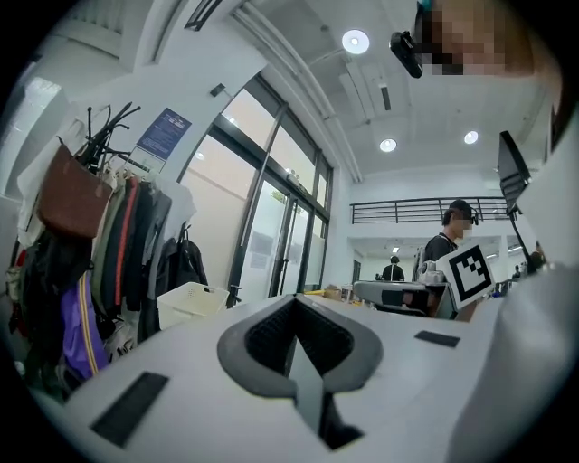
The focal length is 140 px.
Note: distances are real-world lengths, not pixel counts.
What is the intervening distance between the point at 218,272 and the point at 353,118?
15.716ft

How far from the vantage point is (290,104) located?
8.411 ft

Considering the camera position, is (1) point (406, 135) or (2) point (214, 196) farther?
(1) point (406, 135)

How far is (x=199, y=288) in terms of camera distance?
68.1cm

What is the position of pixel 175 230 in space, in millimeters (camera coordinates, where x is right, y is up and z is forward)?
(-826, -10, 801)

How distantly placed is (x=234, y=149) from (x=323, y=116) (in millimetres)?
2775

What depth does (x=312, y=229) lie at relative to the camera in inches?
122.95

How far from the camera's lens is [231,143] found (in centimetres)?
160.1

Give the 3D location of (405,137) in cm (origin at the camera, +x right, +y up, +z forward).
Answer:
(346.2, 280.5, 296.2)

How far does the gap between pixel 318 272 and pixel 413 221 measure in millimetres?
3467

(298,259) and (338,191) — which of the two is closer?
(298,259)

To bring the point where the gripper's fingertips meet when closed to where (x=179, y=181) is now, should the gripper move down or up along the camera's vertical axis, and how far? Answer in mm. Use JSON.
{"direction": "up", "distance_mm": 531}

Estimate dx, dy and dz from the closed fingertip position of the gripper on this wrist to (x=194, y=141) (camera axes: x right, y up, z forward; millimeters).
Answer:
(-901, 851, 852)

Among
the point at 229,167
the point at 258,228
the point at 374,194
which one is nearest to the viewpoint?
the point at 229,167

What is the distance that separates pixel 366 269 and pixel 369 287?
631.6 cm

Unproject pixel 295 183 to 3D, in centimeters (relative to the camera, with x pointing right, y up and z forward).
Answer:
(6.4, 88.3, 255.7)

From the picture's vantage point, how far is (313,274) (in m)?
3.285

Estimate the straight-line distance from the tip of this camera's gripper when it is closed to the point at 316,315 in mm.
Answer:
32

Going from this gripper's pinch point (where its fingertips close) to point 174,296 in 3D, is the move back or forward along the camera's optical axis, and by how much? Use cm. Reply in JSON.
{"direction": "forward", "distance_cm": 37.2}

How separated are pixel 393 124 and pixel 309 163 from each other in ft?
9.221

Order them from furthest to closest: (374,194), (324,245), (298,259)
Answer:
(374,194), (324,245), (298,259)

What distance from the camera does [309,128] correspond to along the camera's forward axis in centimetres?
317.1

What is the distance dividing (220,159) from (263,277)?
1.803 m

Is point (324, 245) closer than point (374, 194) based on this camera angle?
Yes

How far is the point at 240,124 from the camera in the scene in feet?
5.525

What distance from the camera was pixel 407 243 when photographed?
3.963 m

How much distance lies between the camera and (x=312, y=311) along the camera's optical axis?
8.2 cm
